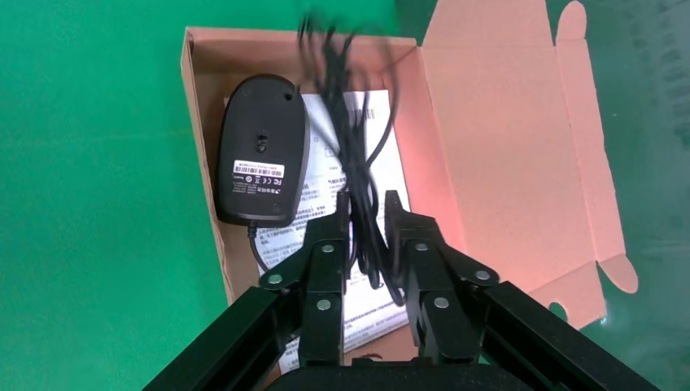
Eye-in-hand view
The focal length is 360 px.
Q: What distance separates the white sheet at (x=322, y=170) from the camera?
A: About 0.283 m
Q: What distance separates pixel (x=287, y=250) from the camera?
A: About 0.265 m
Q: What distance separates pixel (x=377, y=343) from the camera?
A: About 0.295 m
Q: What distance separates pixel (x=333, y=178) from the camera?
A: About 0.286 m
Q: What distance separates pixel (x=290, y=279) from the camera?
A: About 0.100 m
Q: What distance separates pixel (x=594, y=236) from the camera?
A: About 0.359 m
